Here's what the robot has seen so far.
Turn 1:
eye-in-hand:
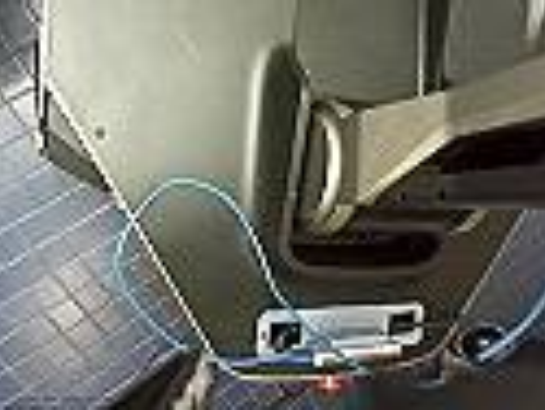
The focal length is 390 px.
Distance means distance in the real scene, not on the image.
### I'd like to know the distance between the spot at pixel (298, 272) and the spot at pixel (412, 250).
Estimated: 148 millimeters.

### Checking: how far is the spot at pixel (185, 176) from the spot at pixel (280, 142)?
approx 96 millimeters

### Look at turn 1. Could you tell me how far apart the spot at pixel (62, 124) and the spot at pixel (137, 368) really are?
I'd say 554 millimeters.

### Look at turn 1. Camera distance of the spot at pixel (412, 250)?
The depth is 474 millimeters.

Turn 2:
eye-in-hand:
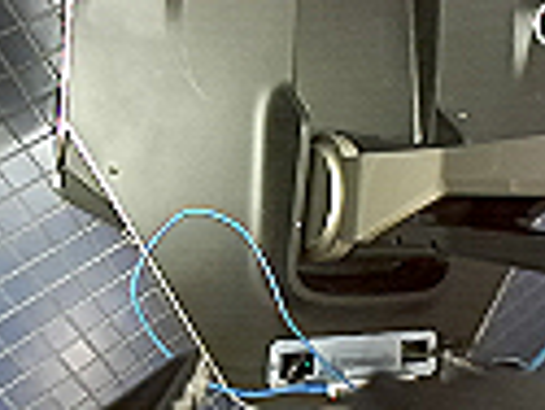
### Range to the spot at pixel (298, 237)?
That's 387 millimeters.

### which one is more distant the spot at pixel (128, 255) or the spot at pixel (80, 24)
The spot at pixel (128, 255) is more distant.

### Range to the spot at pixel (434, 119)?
Close to 503 millimeters.

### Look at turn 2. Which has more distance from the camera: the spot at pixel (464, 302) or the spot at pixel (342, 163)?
The spot at pixel (464, 302), by depth.

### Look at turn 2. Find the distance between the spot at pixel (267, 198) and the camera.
397 millimeters or so.

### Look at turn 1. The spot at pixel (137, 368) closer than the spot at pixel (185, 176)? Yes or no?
no

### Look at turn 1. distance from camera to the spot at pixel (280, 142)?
368 millimeters, roughly.

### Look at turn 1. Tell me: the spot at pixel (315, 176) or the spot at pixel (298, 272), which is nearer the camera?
The nearer one is the spot at pixel (315, 176).

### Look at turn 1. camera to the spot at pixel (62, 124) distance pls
328 millimeters, roughly.

